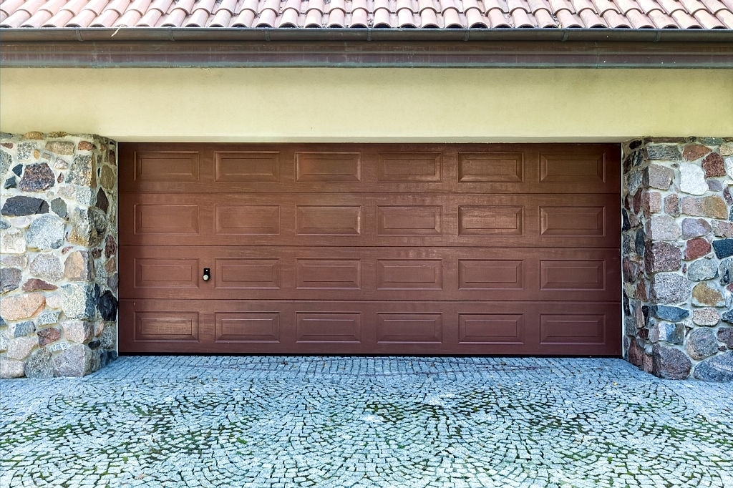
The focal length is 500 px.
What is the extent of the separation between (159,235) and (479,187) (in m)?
3.18

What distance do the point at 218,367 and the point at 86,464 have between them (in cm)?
183

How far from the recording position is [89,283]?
4.38m

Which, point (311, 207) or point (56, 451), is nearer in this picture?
point (56, 451)

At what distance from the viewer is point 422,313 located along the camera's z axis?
4.91 meters

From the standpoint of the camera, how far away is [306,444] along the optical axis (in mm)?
3014

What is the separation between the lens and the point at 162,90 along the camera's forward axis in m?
4.36

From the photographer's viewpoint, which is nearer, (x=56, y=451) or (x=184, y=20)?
(x=56, y=451)

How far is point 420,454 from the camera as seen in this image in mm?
2885

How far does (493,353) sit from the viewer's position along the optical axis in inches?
193

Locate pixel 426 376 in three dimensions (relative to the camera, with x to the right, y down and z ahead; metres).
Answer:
(0.53, 1.16, 4.35)

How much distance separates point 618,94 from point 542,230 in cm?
137

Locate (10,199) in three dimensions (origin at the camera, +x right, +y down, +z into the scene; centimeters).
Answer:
(-308, -38, 429)

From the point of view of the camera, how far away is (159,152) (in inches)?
191

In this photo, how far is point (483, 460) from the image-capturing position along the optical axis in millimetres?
2812

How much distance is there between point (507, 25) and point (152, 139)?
3.24 meters

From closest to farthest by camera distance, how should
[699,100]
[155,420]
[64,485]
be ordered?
[64,485] → [155,420] → [699,100]

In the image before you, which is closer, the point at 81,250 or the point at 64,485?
the point at 64,485

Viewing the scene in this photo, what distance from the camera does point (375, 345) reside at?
16.1 ft

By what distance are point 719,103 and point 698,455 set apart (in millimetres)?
2994

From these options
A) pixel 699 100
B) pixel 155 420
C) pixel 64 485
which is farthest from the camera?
pixel 699 100

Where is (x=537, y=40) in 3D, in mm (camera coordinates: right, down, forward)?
(1182, -1404, 3424)

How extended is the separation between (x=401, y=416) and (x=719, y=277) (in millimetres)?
3041
